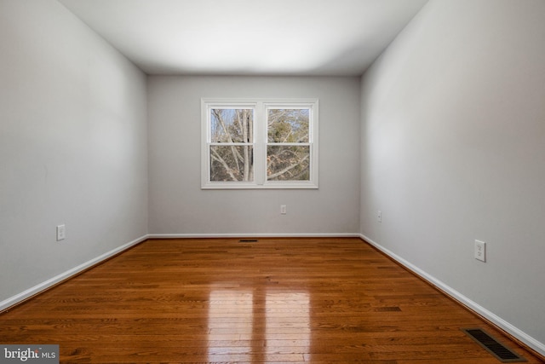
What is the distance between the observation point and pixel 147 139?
385 cm

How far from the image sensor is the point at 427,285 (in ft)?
7.18

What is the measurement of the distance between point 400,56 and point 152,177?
358 cm

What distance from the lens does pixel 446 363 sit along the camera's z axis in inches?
49.6

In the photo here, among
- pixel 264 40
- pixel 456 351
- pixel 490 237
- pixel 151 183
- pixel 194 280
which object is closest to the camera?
pixel 456 351

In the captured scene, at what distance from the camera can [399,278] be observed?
2.35 meters

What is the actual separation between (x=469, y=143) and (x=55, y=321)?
9.75 ft

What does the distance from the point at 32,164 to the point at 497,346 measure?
10.7 feet

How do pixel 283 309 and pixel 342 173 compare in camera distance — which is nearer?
pixel 283 309

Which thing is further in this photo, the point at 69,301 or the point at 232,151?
the point at 232,151

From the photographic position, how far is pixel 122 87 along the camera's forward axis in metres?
3.23

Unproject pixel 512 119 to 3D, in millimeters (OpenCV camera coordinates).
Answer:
(1374, -356, 1473)

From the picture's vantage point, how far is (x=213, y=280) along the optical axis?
2.31m

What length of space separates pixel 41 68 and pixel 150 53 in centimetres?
138

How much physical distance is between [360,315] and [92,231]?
2.67m

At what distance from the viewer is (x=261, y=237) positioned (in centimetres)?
390

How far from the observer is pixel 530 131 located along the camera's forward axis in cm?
137

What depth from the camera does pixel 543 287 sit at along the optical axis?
130 centimetres

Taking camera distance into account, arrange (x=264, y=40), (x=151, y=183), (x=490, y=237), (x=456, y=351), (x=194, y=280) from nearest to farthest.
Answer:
(x=456, y=351)
(x=490, y=237)
(x=194, y=280)
(x=264, y=40)
(x=151, y=183)

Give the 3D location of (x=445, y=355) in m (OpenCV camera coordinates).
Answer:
(0.89, 0.89, 1.31)

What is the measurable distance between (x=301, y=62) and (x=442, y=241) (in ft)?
8.73

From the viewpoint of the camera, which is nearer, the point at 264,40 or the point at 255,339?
the point at 255,339

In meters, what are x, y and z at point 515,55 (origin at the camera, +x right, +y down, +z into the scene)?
(1.37, -0.71, 1.45)
